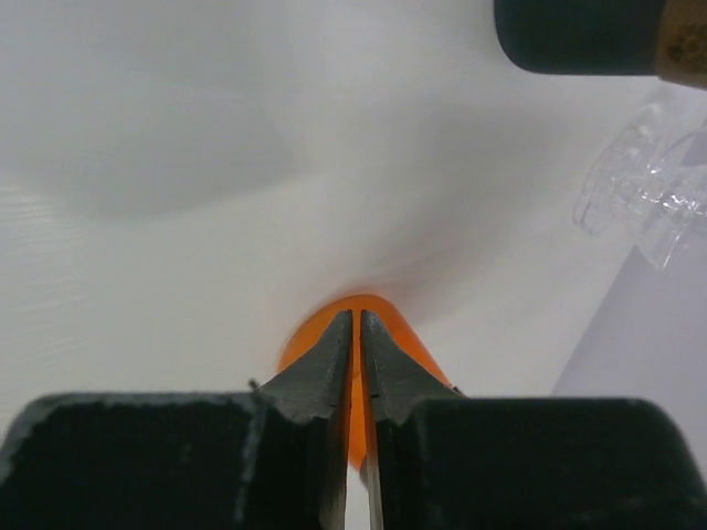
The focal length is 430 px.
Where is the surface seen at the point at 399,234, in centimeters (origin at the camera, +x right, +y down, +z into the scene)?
(2.4, -1.9, 25.2)

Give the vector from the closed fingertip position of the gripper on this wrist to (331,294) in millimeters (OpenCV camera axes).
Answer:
(-14, -2, 94)

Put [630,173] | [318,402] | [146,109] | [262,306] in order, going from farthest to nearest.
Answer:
[630,173], [262,306], [146,109], [318,402]

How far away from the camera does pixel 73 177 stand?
0.14 metres

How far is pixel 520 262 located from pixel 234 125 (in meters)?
0.28

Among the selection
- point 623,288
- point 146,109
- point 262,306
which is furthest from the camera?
point 623,288

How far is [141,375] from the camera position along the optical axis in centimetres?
19.5

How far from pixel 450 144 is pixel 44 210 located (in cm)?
18.9

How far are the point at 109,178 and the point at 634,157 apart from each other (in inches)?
17.22

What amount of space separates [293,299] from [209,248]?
5.9cm

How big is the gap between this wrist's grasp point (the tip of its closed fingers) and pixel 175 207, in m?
0.08

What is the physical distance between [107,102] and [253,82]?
0.161 feet

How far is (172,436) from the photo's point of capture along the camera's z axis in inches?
1.25

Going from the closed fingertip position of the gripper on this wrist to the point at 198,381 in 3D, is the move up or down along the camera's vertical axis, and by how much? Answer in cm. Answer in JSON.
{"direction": "down", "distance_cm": 4.1}

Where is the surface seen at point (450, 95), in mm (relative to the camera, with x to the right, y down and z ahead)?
(47, -88, 219)

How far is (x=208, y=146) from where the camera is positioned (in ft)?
0.52

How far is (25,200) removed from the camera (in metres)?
0.13

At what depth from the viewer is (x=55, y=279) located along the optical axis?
0.15 meters

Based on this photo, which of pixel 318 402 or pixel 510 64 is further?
pixel 510 64

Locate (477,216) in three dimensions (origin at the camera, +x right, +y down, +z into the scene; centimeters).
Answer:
(8.1, -3.4, 29.3)

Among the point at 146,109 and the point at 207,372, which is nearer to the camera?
the point at 146,109

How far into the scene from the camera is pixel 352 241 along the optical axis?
0.23m

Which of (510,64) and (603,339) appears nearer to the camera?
(510,64)

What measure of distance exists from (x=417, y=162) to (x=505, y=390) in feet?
1.33

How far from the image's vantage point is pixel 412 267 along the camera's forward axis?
278 millimetres

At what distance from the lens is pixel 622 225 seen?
0.49m

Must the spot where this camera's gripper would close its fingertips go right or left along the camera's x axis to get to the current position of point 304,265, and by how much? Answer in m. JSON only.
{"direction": "left", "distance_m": 0.026}
